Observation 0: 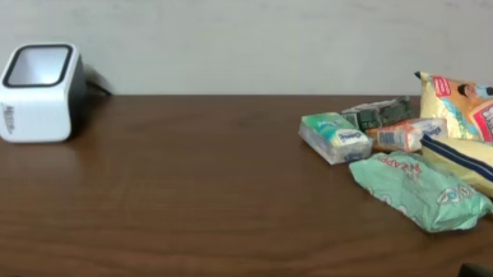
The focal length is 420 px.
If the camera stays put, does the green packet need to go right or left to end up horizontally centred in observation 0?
left
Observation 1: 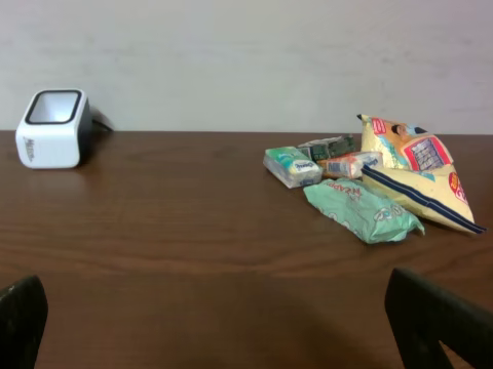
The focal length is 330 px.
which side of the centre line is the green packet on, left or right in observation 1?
right
